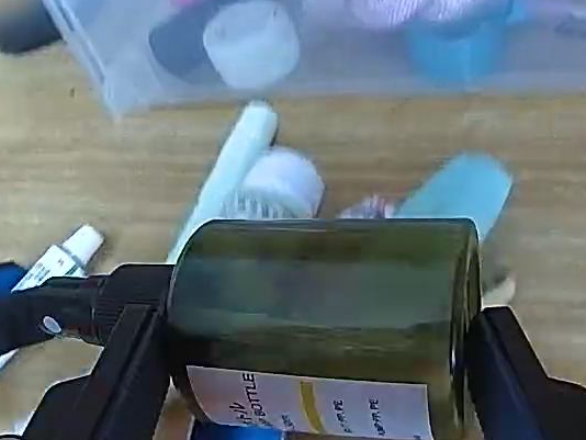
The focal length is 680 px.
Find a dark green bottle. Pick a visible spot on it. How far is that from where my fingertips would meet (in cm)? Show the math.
Where the fingertips would meet: pixel (318, 344), depth ~ 12.9 cm
Dark green bottle: pixel (304, 327), depth ~ 10.5 cm
Forward = object depth - fingertip depth = 10.5 - 12.9 = -2.4 cm
Right of the fingertips ~ -0.2 cm
Down from the fingertips ~ -1.0 cm
Straight-line distance = sqrt(forward**2 + right**2 + down**2) = sqrt((-2.4)**2 + (-0.2)**2 + (-1.0)**2) = 2.6 cm
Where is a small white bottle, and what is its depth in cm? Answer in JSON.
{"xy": [285, 188], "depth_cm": 21.1}
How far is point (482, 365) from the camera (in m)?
0.100
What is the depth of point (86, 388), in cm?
8.9
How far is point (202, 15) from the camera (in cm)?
25.8
